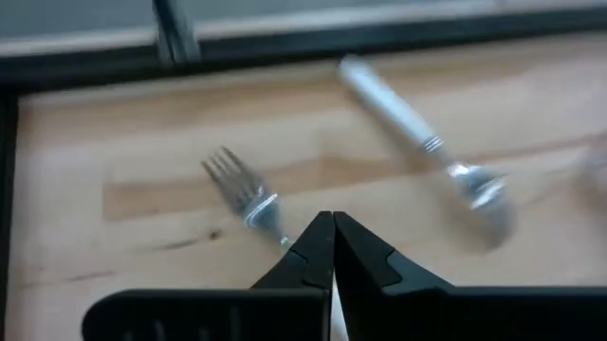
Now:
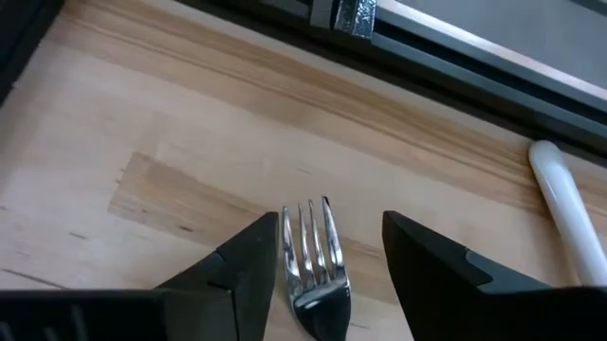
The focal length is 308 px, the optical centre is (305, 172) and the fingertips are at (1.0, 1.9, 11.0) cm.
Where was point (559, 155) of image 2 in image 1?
[359, 62]
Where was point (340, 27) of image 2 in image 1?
[179, 60]
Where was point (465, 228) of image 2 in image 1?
[324, 134]
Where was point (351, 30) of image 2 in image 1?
[186, 58]
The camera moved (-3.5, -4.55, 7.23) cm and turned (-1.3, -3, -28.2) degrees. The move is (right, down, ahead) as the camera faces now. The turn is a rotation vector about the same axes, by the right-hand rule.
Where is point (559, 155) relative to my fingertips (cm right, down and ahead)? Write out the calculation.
In image 1: (359, 62)
Lens distortion: small
With the camera's turn undone = (359, 62) rotated by (1.3, 3, 28.2) degrees = (424, 96)
Disparity in x = 424 - 559 = -135 px
Pixels from centre = 424 - 305 = 119 px
Depth = (focal length * move right - pixels from centre * move ahead) / disparity = (308 * (-3.5) - 119 * 7.23) / (-135) = (-1078 - 860.37) / (-135) = -1938.37 / (-135) = 14.4 cm
Right of the camera = (x - centre x) * depth / focal length = (559 - 305) * 14.4 / 308 = 11.9 cm
Down from the camera = (y - centre y) * depth / focal length = (155 - 172) * 14.4 / 308 = -0.8 cm
From the fingertips = (right, down, depth) - fingertips = (11.9, -0.8, 14.4) - (1.0, 1.9, 11.0) = (10.9, -2.7, 3.4) cm
Between the fingers? no
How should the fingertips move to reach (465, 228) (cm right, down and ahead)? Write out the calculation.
In image 1: (324, 134)
Lens distortion: small
With the camera's turn undone = (324, 134) rotated by (1.3, 3, 28.2) degrees = (357, 144)
Disparity in x = 357 - 465 = -108 px
Pixels from centre = 357 - 305 = 52 px
Depth = (focal length * move right - pixels from centre * move ahead) / disparity = (308 * (-3.5) - 52 * 7.23) / (-108) = (-1078 - 375.96) / (-108) = -1453.96 / (-108) = 13.5 cm
Right of the camera = (x - centre x) * depth / focal length = (465 - 305) * 13.5 / 308 = 7.0 cm
Down from the camera = (y - centre y) * depth / focal length = (228 - 172) * 13.5 / 308 = 2.5 cm
From the fingertips = (right, down, depth) - fingertips = (7.0, 2.5, 13.5) - (1.0, 1.9, 11.0) = (6.0, 0.6, 2.5) cm
Between the fingers? no
